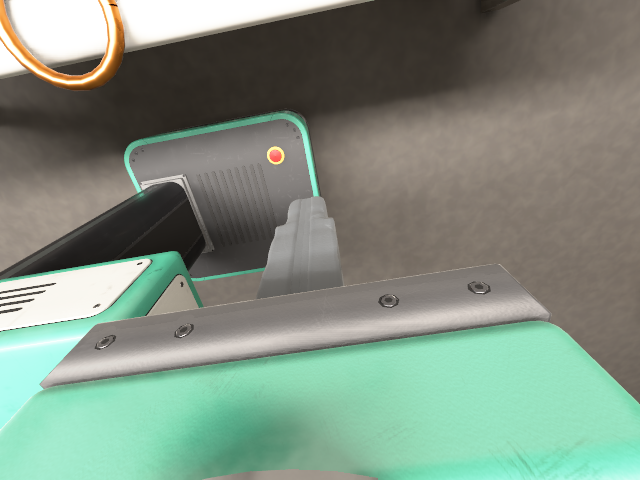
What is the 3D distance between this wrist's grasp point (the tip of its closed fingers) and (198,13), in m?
0.200

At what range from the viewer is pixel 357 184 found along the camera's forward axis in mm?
1103

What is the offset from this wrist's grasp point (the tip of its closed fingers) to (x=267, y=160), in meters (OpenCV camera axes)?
(-0.139, -0.205, 0.622)

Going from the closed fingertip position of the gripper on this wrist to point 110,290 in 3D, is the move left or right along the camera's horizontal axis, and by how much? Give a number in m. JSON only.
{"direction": "left", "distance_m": 0.112}

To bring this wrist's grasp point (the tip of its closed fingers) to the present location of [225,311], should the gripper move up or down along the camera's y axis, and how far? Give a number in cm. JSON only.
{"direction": "down", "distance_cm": 3.4}

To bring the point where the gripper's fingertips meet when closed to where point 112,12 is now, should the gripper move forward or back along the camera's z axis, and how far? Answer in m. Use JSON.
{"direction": "forward", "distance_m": 0.041}

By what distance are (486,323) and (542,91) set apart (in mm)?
1265

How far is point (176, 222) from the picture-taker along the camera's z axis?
0.749 m

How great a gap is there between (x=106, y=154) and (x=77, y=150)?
9.7cm

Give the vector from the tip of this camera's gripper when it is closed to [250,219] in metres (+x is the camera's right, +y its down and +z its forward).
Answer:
(-0.205, -0.047, 0.699)

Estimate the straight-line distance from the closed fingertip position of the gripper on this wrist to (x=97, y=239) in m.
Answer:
0.499

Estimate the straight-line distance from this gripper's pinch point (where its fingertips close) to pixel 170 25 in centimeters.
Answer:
20.9

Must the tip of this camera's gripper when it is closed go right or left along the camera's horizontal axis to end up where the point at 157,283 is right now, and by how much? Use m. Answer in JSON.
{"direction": "left", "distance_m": 0.091}

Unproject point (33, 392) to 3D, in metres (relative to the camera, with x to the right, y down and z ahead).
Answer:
(-0.151, 0.080, 0.153)

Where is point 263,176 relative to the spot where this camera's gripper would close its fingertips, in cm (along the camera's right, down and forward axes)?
(-15.4, -16.4, 64.0)

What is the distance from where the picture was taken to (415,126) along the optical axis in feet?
3.324

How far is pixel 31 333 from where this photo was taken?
0.468ft

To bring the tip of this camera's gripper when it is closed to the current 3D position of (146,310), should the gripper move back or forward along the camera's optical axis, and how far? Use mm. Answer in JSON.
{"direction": "back", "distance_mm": 24}

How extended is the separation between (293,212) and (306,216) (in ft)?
0.037

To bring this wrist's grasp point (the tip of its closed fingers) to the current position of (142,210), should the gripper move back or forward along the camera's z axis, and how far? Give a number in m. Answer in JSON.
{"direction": "forward", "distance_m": 0.451}
